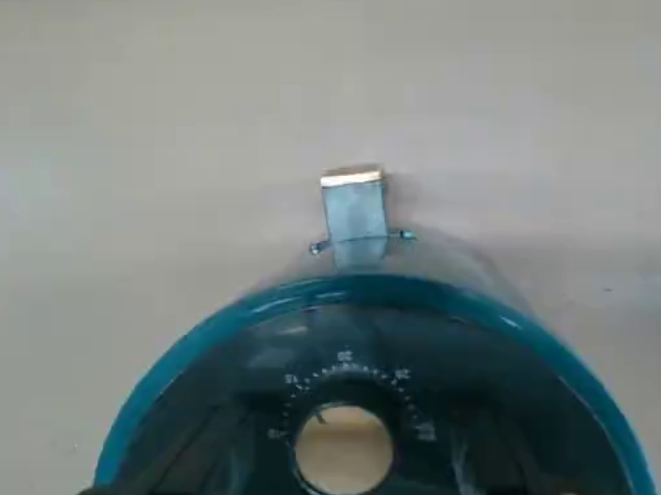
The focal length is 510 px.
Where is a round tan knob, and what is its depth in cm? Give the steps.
Location: (342, 450)
Opposite edges: (295, 450), (393, 450)
Apparent size = 393 - 295 = 98 px
True size ≈ 3.0 cm
Depth = focal length × true size / apparent size = 510 × 3.0 / 98 = 15.6 cm
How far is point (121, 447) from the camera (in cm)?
17.6
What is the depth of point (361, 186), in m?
0.289
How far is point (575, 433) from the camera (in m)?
0.170
